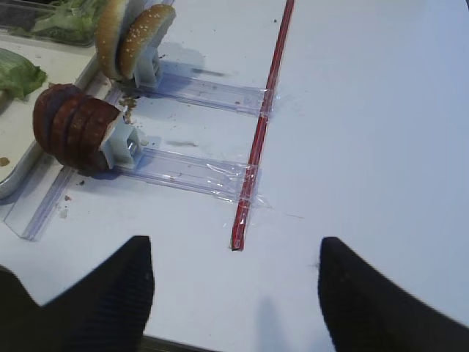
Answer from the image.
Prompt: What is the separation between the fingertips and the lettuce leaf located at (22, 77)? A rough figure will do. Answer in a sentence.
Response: It measures 364 mm.

